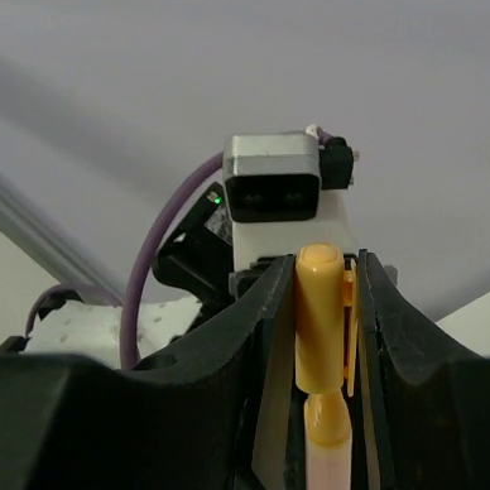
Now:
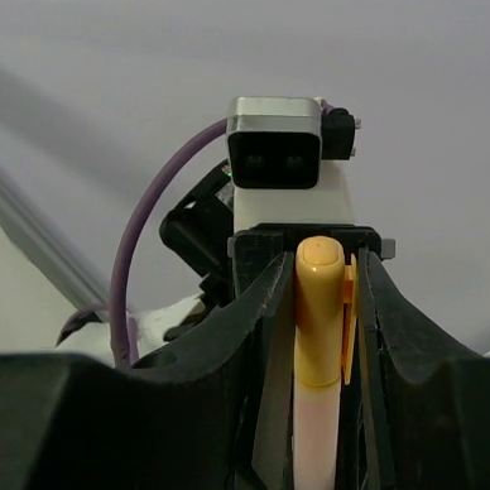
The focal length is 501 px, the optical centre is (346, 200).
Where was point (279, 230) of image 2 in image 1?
moved
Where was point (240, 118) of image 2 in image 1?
moved
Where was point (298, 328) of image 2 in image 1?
moved
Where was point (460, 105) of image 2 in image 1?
[435, 62]
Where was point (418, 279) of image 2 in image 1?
[395, 239]
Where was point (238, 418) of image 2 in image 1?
on the gripper
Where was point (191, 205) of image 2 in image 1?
moved
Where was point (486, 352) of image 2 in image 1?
[463, 308]
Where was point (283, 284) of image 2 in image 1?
on the gripper
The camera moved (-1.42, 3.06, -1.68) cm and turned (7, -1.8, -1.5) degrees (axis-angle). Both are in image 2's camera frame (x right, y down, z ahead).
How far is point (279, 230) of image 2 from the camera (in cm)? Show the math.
In image 1: it moved, so can't triangulate
Depth ≈ 22.6 cm
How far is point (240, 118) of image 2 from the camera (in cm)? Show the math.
In image 1: it moved, so can't triangulate
Depth ≈ 21.5 cm
